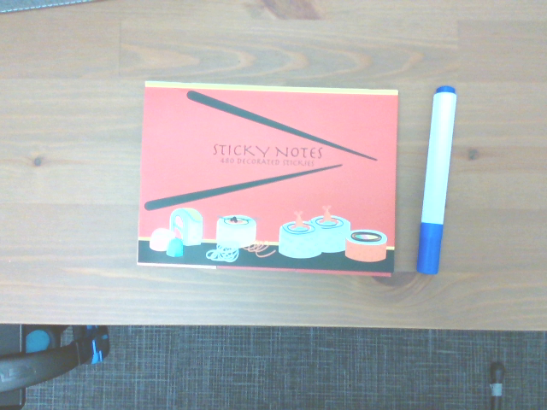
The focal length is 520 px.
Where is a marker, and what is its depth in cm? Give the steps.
Pixel: (443, 113)
Edge pixels: (426, 273), (446, 86)
Size in the image = √((446 − 426)² + (273 − 86)²) = 188 px
Real size ≈ 12.8 cm
Distance = focal length × real size ÷ size in the image = 520 × 12.8 ÷ 188 = 35.4 cm
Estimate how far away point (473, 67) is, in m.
0.371
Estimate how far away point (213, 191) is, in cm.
36.5
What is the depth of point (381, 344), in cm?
108.9
